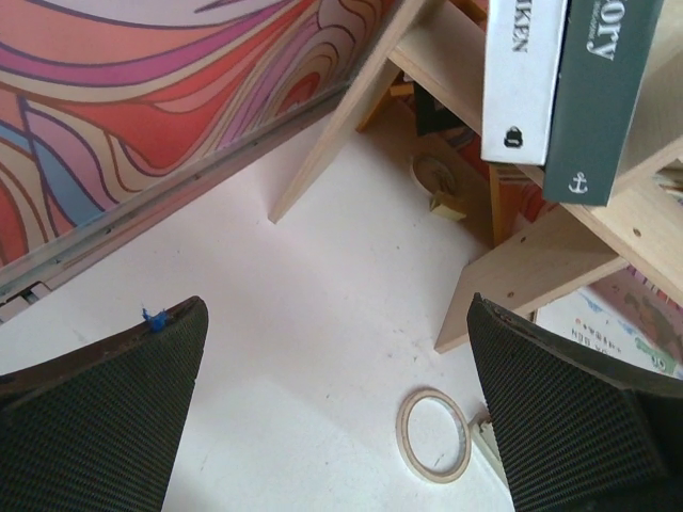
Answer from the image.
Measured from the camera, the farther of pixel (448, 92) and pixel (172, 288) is pixel (172, 288).
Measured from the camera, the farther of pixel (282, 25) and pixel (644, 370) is pixel (282, 25).
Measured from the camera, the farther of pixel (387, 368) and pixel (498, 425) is pixel (387, 368).
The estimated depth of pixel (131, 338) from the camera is 0.103 m.
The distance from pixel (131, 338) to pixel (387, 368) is 0.390 m.
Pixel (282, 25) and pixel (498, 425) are 0.470 m apart.
